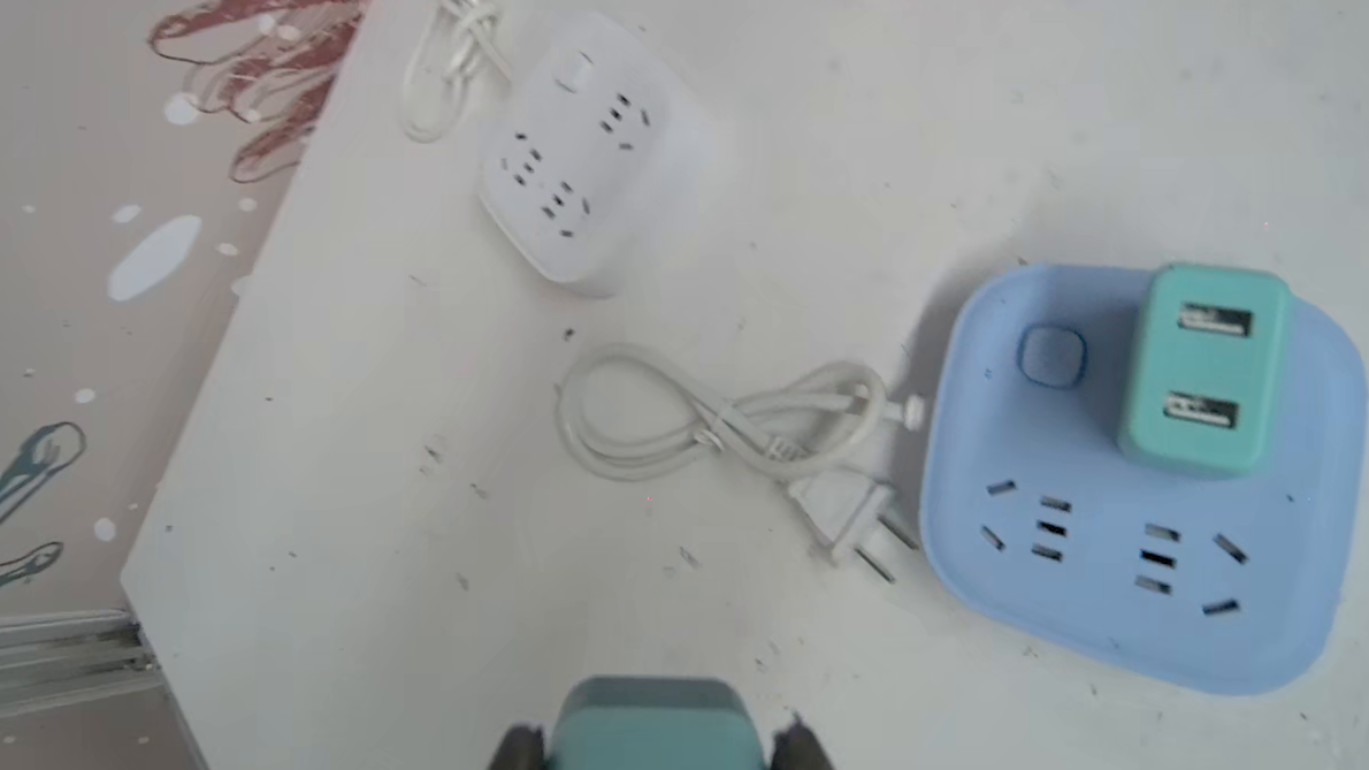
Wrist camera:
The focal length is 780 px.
Operator: Compared to the teal plug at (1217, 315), is the light blue socket block at (1025, 473) down or up on screen?
Robot: down
Operator: Camera stays still; the light blue socket block at (1025, 473) moves. Right or left to be horizontally centred?
Robot: left
Operator: Which way should someone move the teal plug so it appears centred left-to-right in the photo, with the camera unchanged?
Robot: left
